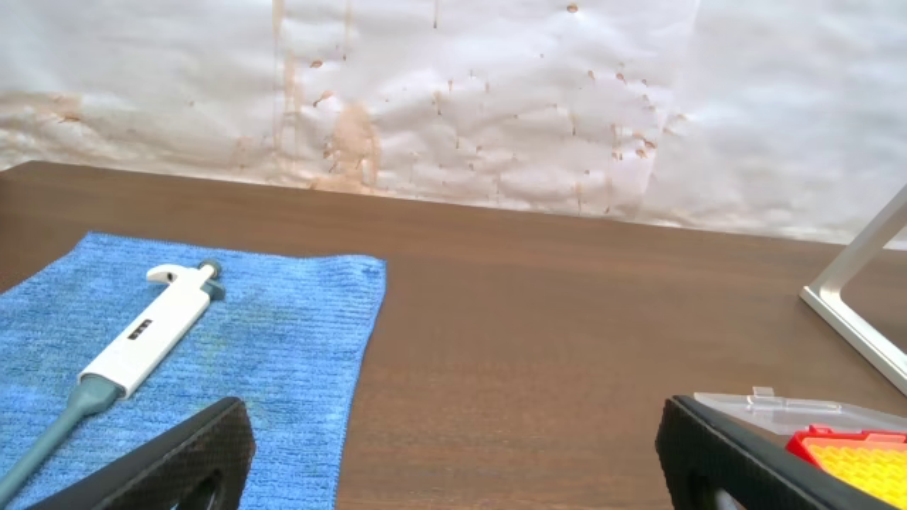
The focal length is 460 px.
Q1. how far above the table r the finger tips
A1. about 0.17 metres

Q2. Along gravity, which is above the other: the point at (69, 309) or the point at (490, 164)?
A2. the point at (490, 164)

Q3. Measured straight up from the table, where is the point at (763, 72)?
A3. about 0.20 metres

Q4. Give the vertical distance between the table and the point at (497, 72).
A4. about 0.17 metres

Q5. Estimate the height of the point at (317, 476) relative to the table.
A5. about 0.00 metres

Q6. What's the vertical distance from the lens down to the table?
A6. about 0.25 metres

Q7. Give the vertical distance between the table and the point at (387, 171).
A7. about 0.03 metres

